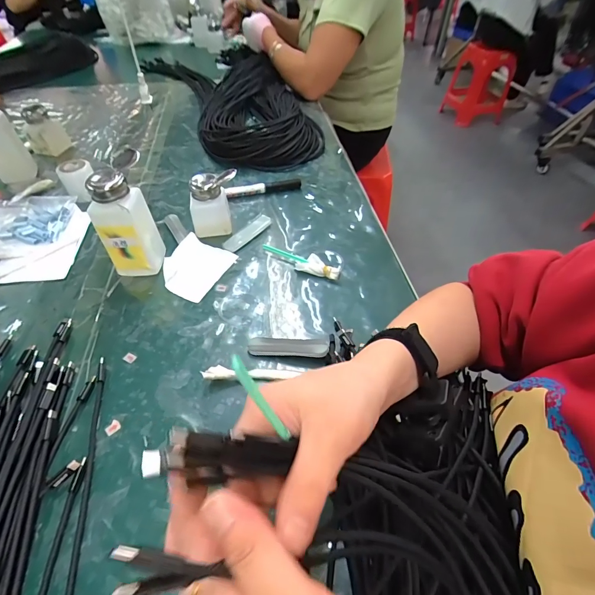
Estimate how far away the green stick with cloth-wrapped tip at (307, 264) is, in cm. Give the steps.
Opposite edges: (263, 249), (340, 272)
Actual span ≈ 10.7 cm
Span in the image = √((340 - 263)² + (272 - 249)²) = 80 px
Focal length ≈ 340 px
Distance = focal length × actual span / span in the image = 340 × 10.7 / 80 = 45.5 cm
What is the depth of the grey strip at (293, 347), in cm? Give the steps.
Opposite edges: (247, 347), (329, 348)
Actual span ≈ 8.6 cm
Span in the image = √((329 - 247)² + (348 - 347)²) = 82 px
Distance = focal length × actual span / span in the image = 340 × 8.6 / 82 = 35.7 cm
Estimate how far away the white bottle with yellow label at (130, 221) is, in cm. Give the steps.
Opposite edges: (100, 169), (147, 276)
Actual span ≈ 14.1 cm
Span in the image = √((147 - 100)² + (276 - 169)²) = 117 px
Distance = focal length × actual span / span in the image = 340 × 14.1 / 117 = 41.0 cm
